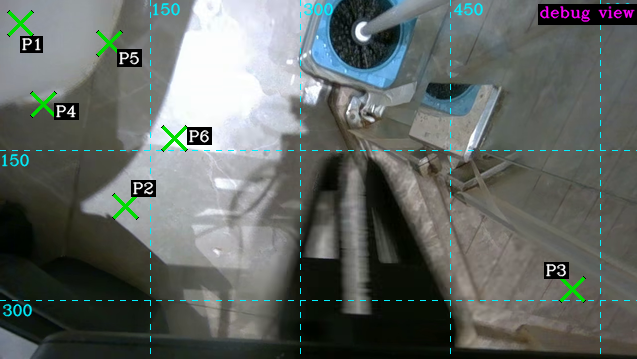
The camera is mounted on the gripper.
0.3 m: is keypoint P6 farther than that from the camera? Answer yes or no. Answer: Yes
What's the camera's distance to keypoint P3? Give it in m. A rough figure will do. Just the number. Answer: 0.71
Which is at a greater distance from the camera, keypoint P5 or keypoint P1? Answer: keypoint P5
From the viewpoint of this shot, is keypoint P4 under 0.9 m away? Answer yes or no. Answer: Yes
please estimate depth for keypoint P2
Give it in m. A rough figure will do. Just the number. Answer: 0.53
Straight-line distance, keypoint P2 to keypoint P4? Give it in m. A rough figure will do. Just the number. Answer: 0.19
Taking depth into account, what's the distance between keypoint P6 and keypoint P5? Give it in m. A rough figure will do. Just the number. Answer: 0.16
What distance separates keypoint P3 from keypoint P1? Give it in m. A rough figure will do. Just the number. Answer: 1.01
